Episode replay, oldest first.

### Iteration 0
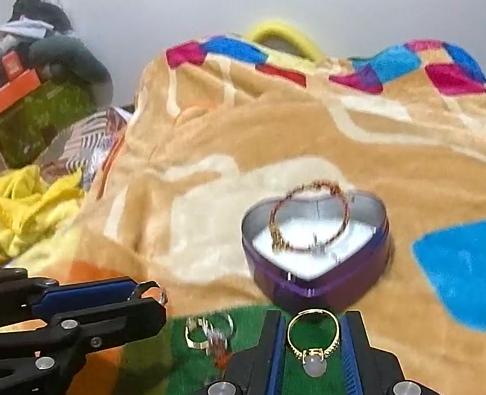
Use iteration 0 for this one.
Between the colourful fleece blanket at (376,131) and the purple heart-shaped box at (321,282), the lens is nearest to the purple heart-shaped box.
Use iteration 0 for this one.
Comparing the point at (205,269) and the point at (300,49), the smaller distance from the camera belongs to the point at (205,269).

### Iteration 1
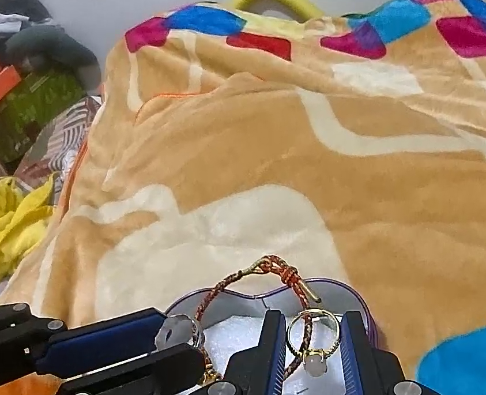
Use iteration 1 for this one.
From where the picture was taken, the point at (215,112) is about 30.2 cm away.

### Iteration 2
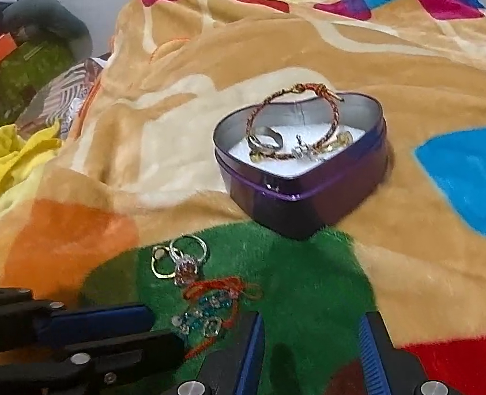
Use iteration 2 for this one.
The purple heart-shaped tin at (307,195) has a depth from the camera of 15.6 cm.
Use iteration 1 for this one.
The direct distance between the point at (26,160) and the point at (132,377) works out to 126.0 cm.
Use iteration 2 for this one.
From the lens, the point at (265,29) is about 35.1 cm away.
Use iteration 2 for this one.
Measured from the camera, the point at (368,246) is 14.7 cm away.
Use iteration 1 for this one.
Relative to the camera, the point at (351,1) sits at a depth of 116.1 cm.
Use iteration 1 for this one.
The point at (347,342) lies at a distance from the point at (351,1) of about 137.7 cm.
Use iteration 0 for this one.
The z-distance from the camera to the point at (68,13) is 156.2 cm.
